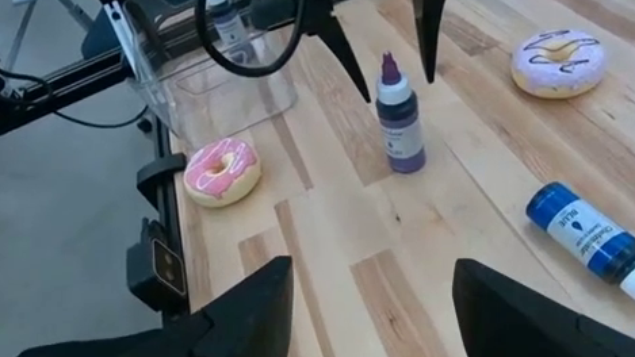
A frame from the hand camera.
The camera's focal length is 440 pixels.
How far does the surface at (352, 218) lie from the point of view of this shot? 39.7 centimeters
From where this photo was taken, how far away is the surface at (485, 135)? 41.7 centimeters
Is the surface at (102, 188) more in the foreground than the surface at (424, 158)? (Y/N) N
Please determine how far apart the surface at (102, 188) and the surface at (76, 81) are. 151.4 centimeters
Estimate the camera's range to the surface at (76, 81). 72.3 centimeters
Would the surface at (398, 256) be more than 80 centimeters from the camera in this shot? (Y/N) N
